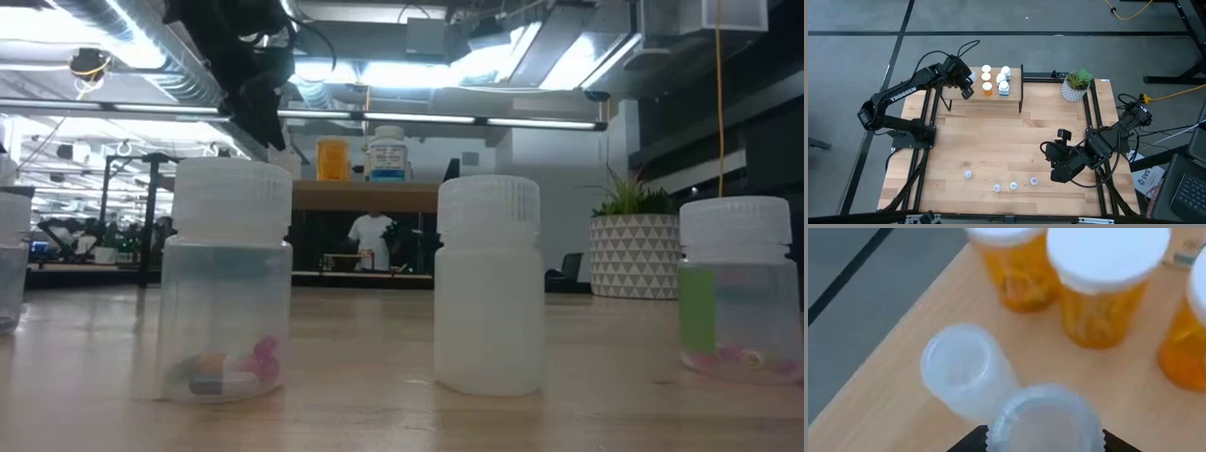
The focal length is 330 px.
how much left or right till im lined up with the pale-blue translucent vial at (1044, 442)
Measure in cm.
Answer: Left: 0.2 cm
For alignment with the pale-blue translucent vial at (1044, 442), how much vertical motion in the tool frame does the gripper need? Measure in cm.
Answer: Up: 1.2 cm
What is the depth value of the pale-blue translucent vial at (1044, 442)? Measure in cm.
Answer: 8.7 cm
